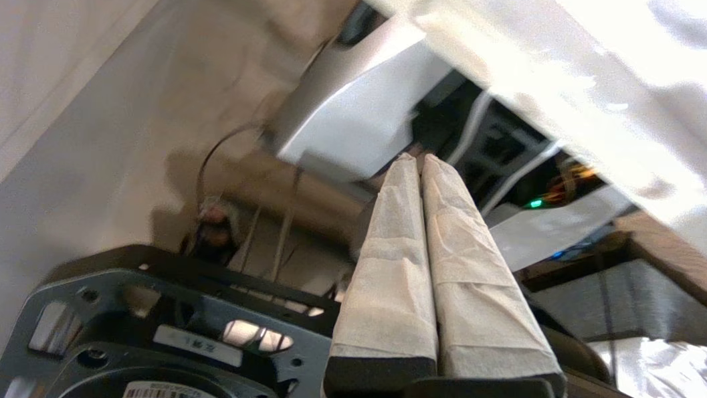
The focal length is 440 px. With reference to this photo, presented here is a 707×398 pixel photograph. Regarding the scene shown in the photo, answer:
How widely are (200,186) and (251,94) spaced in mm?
398

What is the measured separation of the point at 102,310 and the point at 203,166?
1047 mm

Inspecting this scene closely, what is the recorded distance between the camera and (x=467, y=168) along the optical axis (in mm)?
672

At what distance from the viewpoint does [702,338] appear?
98.9 centimetres

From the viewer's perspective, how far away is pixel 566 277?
1180mm

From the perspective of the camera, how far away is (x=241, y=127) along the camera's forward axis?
108.1 cm

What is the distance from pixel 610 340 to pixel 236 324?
3.418ft

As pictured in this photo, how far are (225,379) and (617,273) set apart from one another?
1.132m

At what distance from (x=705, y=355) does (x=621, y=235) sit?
1.066 ft

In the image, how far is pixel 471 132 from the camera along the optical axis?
24.63 inches

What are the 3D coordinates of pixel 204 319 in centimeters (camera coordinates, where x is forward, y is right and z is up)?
(21.2, -7.1, -5.8)

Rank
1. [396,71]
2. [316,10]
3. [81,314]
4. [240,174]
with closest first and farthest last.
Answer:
[81,314], [396,71], [316,10], [240,174]

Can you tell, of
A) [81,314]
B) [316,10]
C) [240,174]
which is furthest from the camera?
[240,174]

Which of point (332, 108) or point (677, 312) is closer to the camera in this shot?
point (332, 108)

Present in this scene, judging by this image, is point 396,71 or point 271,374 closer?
point 271,374

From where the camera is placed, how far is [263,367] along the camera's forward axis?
22.1 cm

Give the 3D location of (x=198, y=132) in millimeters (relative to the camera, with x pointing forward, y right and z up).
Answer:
(1111, -386, 168)

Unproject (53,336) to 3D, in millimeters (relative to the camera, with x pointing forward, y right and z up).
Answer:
(213, -141, -65)

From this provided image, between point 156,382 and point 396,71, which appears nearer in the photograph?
point 156,382

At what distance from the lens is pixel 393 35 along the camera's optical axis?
51.6 cm

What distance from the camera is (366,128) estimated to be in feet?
2.077

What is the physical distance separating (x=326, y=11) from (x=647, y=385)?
100.2 cm

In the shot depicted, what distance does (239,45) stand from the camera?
2.878 ft
